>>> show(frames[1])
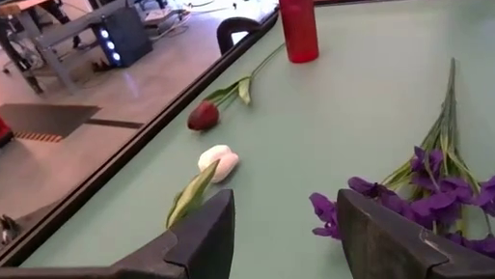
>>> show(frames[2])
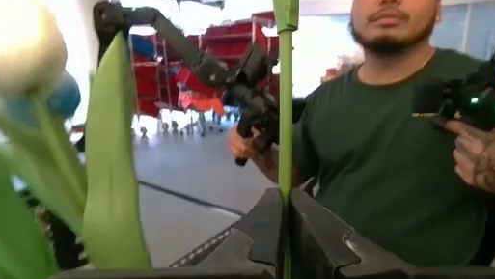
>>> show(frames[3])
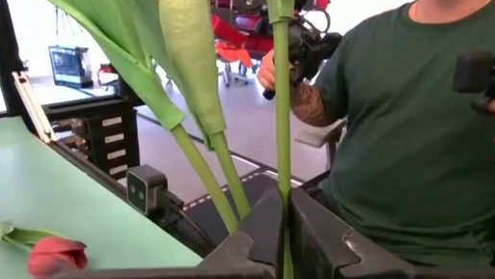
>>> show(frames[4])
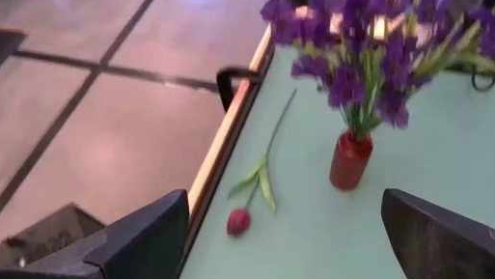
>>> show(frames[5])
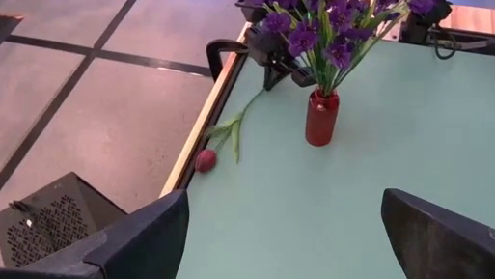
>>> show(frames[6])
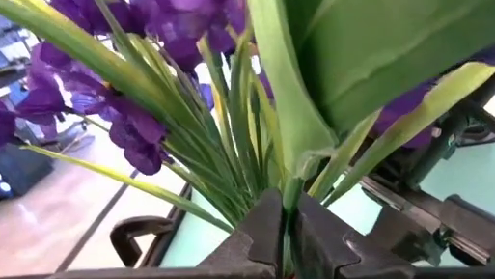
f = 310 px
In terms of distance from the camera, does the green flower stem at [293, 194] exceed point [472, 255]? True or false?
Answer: false
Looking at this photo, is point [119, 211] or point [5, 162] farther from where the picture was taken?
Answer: point [5, 162]
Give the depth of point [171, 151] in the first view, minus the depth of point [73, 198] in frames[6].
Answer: -85.8 inches
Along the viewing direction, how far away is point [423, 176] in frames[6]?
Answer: 8.0 inches
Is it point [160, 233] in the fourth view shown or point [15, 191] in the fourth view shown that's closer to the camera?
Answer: point [160, 233] in the fourth view shown
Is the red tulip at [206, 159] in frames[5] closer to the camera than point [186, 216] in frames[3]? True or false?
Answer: false
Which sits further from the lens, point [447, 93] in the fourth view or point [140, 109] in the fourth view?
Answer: point [140, 109] in the fourth view
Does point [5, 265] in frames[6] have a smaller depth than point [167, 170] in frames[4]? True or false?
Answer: false
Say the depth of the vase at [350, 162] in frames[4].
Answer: 17.5 inches
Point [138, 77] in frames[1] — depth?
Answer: 121.8 inches
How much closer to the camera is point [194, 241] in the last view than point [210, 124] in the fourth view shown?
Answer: 49.4 inches
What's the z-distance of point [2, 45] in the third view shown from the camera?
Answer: 22.4 inches
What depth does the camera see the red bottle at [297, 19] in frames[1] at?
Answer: 18.7 inches
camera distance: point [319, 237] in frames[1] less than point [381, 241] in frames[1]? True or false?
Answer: false
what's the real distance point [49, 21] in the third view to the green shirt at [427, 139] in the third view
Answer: 200.8 inches
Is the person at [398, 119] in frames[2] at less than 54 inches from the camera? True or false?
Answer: true
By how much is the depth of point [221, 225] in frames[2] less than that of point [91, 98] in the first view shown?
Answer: 29.2 inches
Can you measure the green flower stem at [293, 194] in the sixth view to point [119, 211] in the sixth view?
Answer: 92.9 inches
